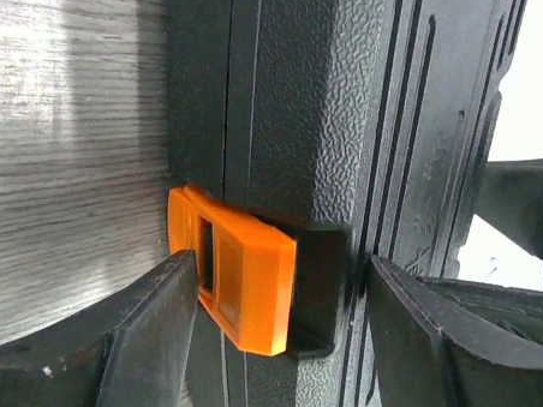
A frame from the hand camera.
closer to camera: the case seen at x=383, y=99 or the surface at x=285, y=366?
The case seen at x=383, y=99.
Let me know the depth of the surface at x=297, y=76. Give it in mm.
110 mm.
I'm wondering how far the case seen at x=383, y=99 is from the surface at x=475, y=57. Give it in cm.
6.1 cm.
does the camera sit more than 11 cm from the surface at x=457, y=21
Yes.
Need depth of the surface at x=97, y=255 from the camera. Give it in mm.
145 mm.
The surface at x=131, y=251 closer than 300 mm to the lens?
Yes.
